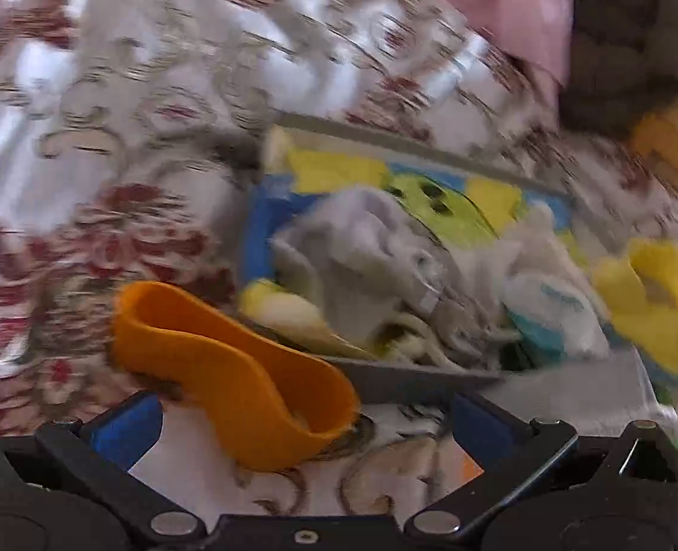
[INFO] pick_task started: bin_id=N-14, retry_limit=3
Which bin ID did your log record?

N-14

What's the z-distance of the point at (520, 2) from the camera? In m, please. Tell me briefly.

Roughly 0.575 meters from the viewpoint.

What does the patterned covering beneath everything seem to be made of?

fabric

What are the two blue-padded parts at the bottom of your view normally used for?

gripping objects

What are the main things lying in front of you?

an open shallow box, crumpled cloths, a curved orange item, a yellow item

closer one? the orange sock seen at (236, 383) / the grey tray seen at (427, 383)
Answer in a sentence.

Pretty sure it's the orange sock.

